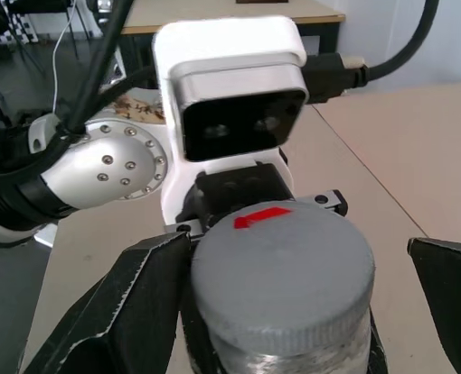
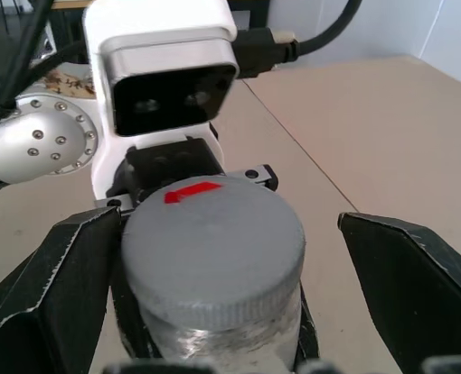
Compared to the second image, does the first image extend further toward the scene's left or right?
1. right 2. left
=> 2.
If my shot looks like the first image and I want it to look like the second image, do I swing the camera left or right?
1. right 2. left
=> 1.
